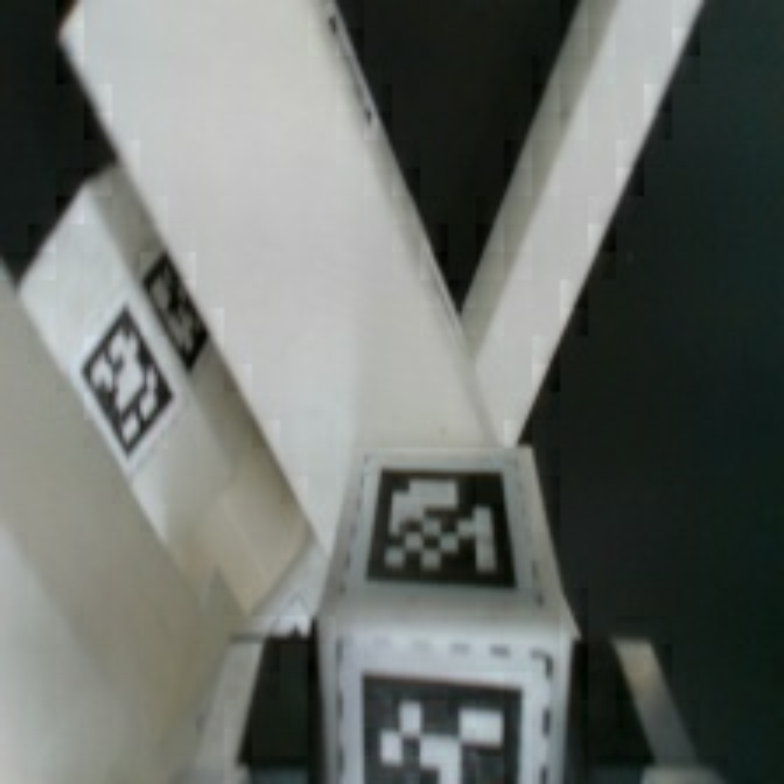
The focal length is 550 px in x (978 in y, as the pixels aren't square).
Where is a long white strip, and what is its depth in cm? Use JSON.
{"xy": [614, 68], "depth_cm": 15.8}
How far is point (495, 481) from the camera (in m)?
0.08
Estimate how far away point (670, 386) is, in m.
0.21
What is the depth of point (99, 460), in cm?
12.6
